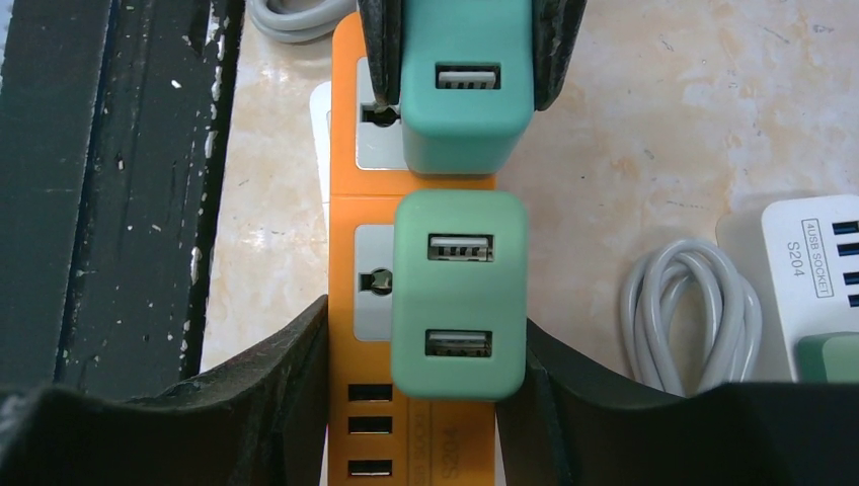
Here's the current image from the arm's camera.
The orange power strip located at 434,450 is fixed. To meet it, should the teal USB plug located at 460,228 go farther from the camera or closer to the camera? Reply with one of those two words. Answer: farther
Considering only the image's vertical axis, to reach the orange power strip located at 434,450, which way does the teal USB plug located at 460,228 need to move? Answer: down
